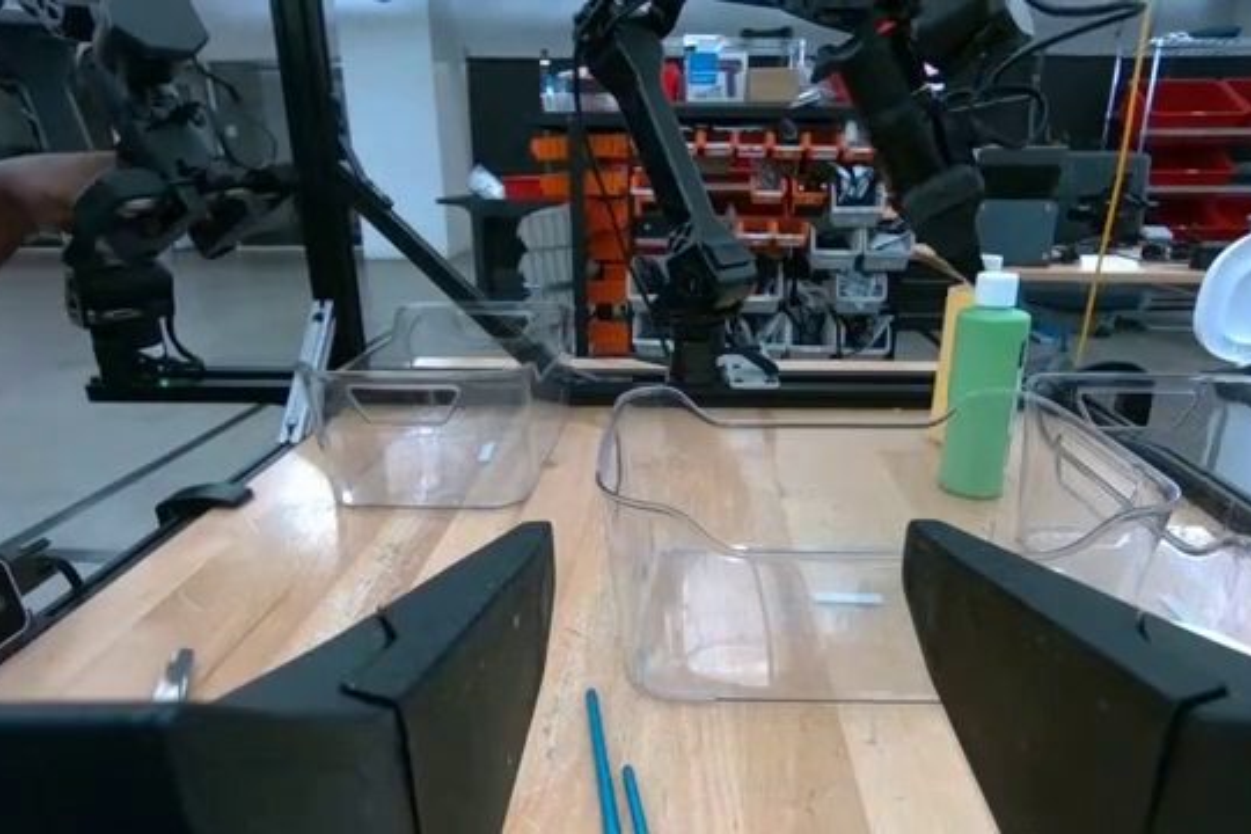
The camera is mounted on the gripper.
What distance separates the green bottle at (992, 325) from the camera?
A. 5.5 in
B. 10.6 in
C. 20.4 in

C

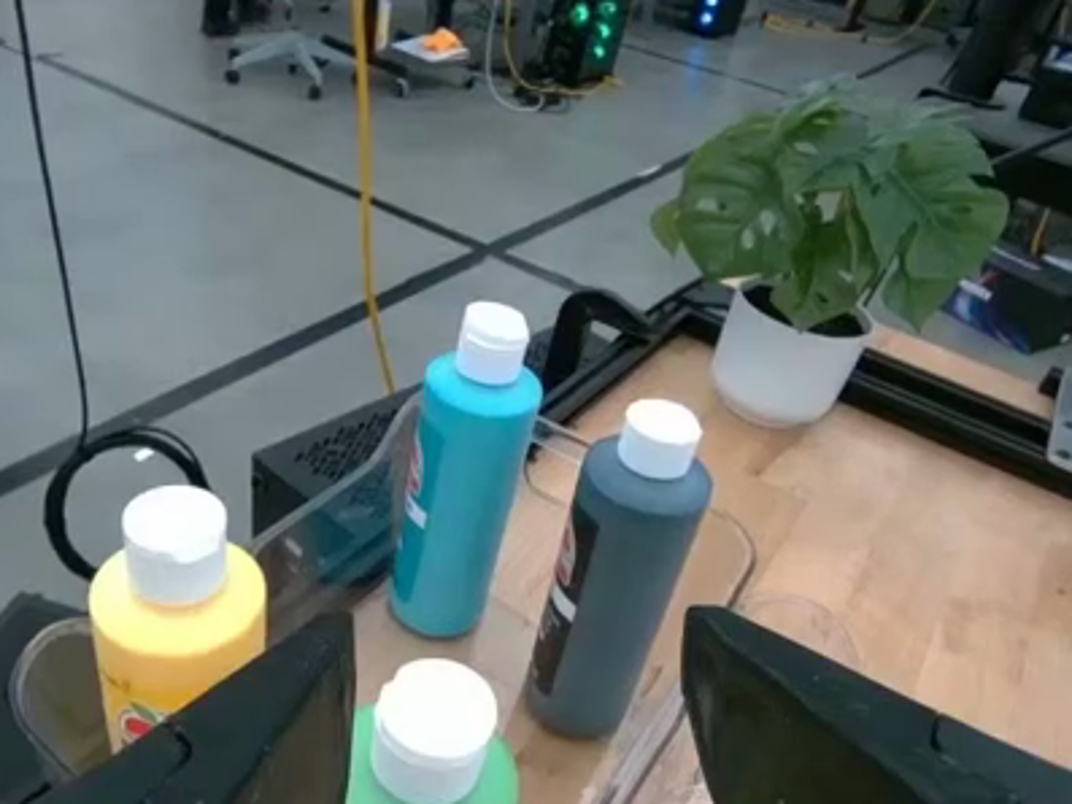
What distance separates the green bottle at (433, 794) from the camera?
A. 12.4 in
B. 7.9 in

B

